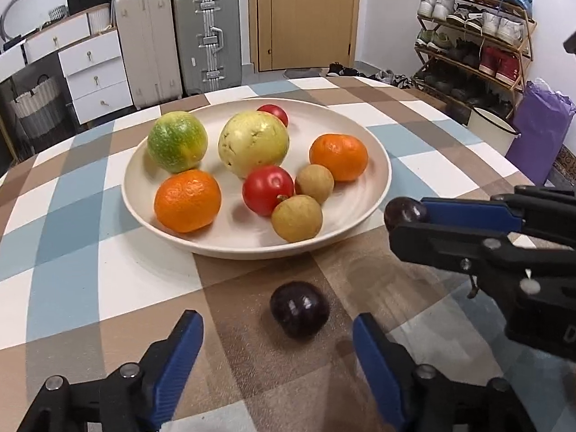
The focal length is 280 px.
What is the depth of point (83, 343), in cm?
11.7
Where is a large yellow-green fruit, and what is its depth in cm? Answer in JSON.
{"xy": [253, 140], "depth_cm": 16.7}
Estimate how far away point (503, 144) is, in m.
0.788
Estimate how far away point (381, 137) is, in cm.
25.8
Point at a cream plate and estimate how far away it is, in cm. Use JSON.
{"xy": [238, 234], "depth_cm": 16.6}
